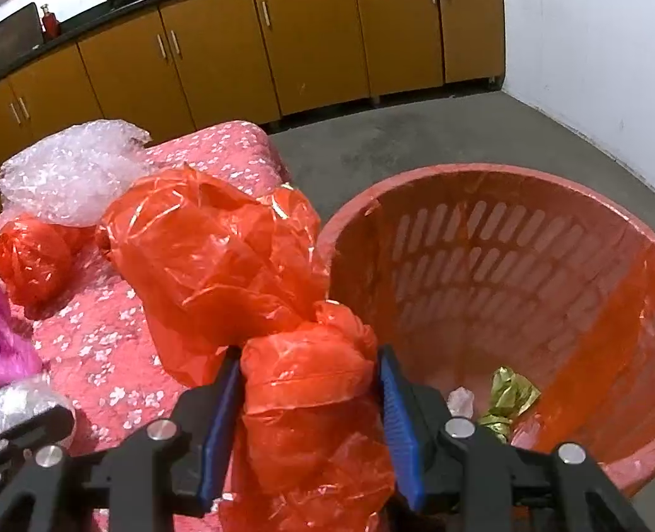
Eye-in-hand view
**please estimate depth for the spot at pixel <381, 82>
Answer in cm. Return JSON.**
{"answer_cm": 159.8}

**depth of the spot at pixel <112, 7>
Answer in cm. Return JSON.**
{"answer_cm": 129.8}

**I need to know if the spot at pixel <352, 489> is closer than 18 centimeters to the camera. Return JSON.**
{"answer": true}

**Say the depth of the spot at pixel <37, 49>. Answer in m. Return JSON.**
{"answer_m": 1.086}

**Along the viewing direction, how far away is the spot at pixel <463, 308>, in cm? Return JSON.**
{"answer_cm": 37.8}

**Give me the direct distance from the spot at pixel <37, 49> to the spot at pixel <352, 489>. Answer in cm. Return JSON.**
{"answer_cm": 184.2}

